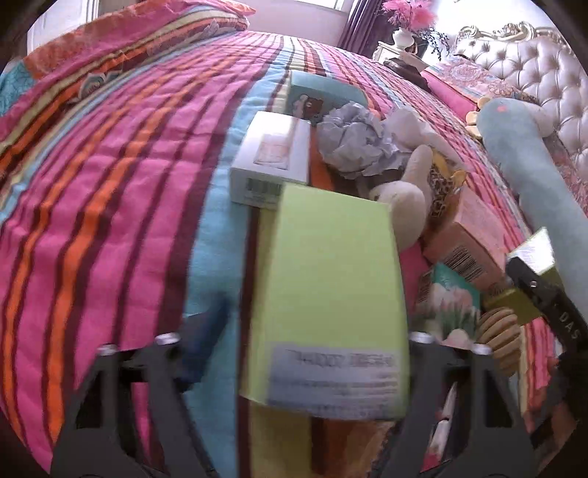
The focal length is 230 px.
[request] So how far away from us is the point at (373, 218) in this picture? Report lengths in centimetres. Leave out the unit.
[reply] 9.2
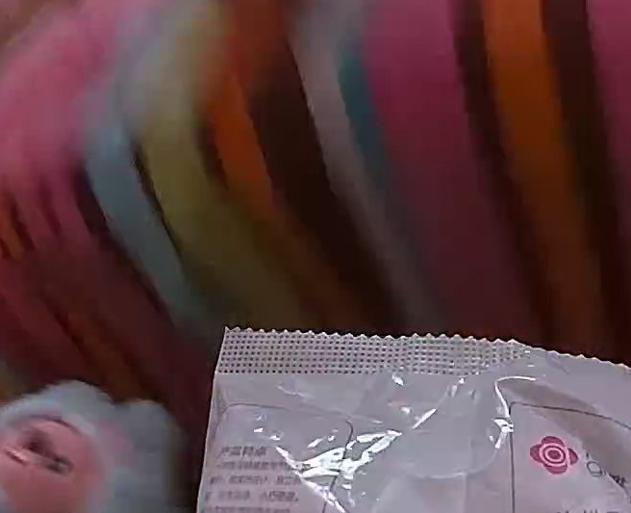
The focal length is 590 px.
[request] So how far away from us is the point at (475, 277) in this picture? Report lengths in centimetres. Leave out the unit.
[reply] 18.3
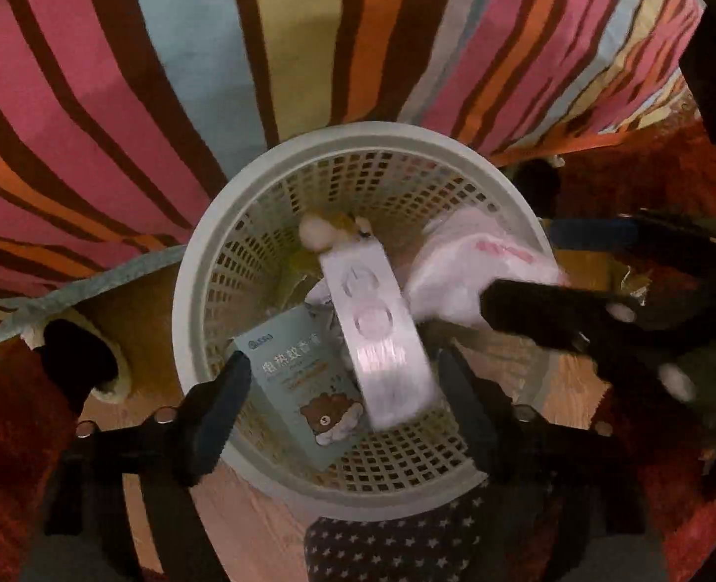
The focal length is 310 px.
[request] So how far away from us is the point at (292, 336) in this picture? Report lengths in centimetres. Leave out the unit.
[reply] 15.4
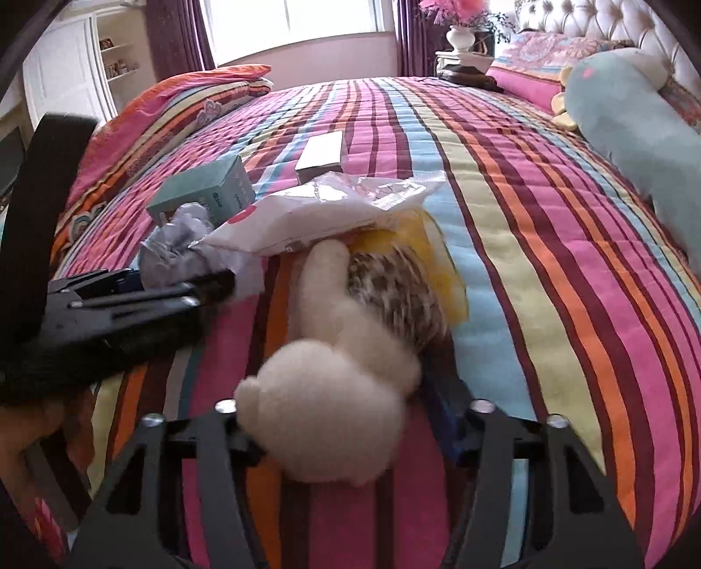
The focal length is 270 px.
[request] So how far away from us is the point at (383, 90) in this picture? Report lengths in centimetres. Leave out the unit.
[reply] 59.7
